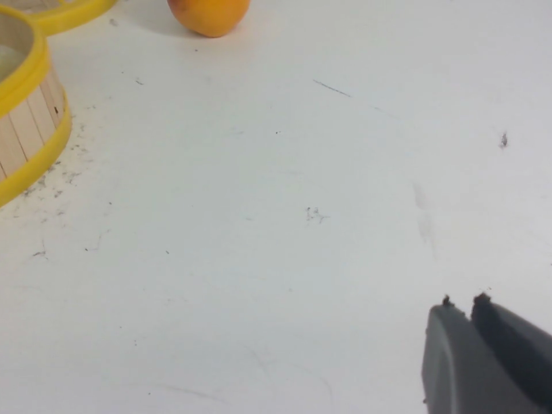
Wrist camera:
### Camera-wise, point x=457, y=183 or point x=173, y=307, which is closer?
point x=173, y=307

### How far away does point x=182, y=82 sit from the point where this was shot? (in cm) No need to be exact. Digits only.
44

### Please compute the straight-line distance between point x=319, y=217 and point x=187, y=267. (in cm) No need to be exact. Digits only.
8

